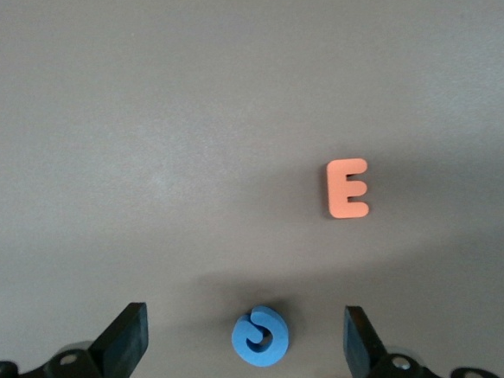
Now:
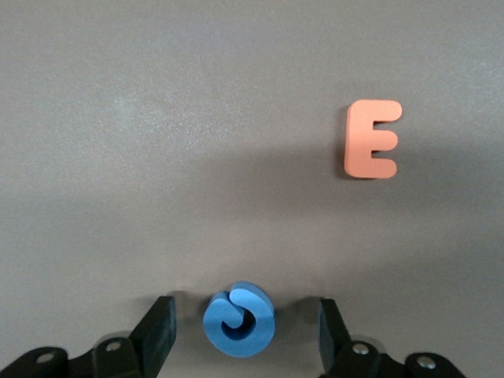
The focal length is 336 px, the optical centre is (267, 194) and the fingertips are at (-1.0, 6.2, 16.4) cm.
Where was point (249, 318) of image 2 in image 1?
[267, 335]
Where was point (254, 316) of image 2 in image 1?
[271, 332]
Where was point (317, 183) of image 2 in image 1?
[309, 224]
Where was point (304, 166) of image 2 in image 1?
[298, 212]
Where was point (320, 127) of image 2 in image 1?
[306, 181]
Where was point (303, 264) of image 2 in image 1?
[305, 288]
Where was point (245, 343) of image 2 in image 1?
[266, 355]
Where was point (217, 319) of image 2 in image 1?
[242, 337]
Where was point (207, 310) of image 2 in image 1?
[233, 330]
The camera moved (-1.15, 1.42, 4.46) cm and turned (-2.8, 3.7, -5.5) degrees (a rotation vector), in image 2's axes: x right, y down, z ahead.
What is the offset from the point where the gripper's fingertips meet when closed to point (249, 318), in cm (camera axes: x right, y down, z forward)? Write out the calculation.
In image 1: (267, 335)
Lens distortion: small
With the camera's turn undone = (267, 335) rotated by (2.8, -3.7, 5.5) degrees = (233, 315)
Disparity in x = 233 - 249 = -16 px
Pixels from centre = 233 - 267 = -34 px
Depth = (focal length · move right - pixels from centre · move ahead) / disparity = (336 · (-1.15) - (-34) · 4.46) / (-16) = (-386.4 - (-151.64)) / (-16) = -234.76 / (-16) = 14.7 cm
Right of the camera = (x - centre x) · depth / focal length = (249 - 267) · 14.7 / 336 = -0.8 cm
Down from the camera = (y - centre y) · depth / focal length = (318 - 194) · 14.7 / 336 = 5.4 cm
From the fingertips = (right, down, depth) - fingertips = (-0.8, 5.4, 14.7) - (-1.0, 6.2, 16.4) = (0.2, -0.8, -1.7) cm
Between the fingers? yes
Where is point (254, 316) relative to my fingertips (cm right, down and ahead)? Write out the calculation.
In image 1: (271, 332)
Lens distortion: small
With the camera's turn undone = (271, 332) rotated by (2.8, -3.7, 5.5) degrees = (237, 312)
Disparity in x = 237 - 254 = -17 px
Pixels from centre = 237 - 267 = -30 px
Depth = (focal length · move right - pixels from centre · move ahead) / disparity = (336 · (-1.15) - (-30) · 4.46) / (-17) = (-386.4 - (-133.8)) / (-17) = -252.6 / (-17) = 14.9 cm
Right of the camera = (x - centre x) · depth / focal length = (254 - 267) · 14.9 / 336 = -0.6 cm
Down from the camera = (y - centre y) · depth / focal length = (316 - 194) · 14.9 / 336 = 5.4 cm
From the fingertips = (right, down, depth) - fingertips = (-0.6, 5.4, 14.9) - (-1.0, 6.2, 16.4) = (0.4, -0.8, -1.5) cm
Between the fingers? yes
